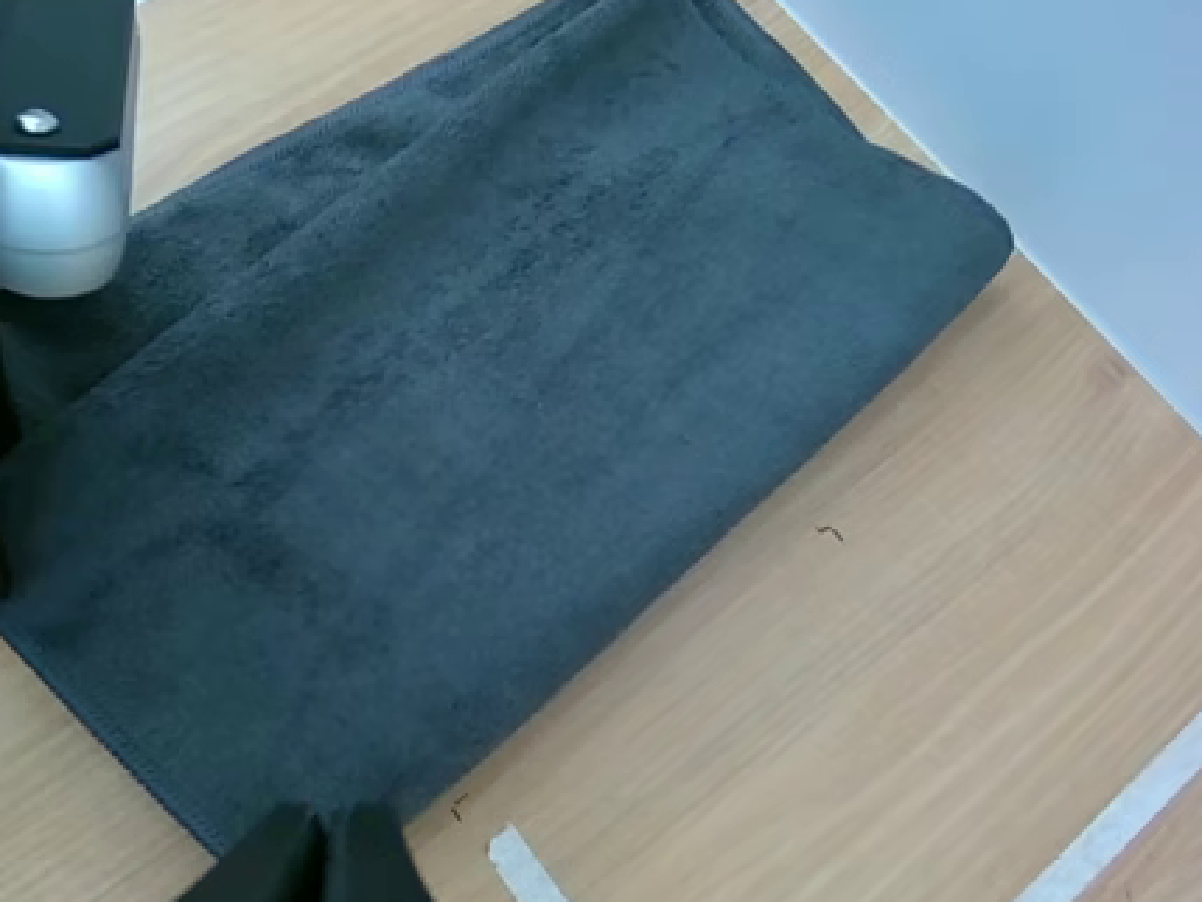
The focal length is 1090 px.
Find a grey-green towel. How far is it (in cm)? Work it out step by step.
Pixel: (427, 385)
Edge pixels: (249, 155), (655, 592)
Size in the image = √((655 − 249)² + (592 − 155)²) = 596 px
True size ≈ 20.9 cm
Distance from the camera = focal length × true size / size in the image = 1090 × 20.9 / 596 = 38.2 cm
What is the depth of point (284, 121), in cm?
39.7
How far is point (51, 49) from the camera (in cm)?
21.3
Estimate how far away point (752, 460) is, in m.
0.372
